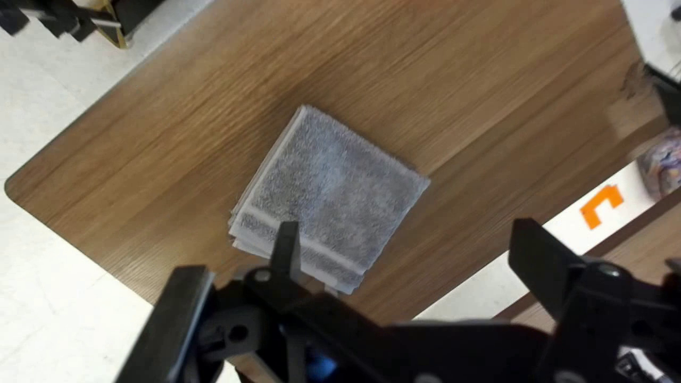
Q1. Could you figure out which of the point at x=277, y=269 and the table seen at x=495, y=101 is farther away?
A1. the table seen at x=495, y=101

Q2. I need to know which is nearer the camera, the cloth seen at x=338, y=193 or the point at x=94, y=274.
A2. the cloth seen at x=338, y=193

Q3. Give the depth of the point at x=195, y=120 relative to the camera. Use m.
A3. about 0.397 m

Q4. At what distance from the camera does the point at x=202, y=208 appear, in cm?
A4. about 43.2 cm

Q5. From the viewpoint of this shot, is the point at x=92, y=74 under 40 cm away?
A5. no

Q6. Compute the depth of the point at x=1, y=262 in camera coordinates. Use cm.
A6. about 112.7 cm

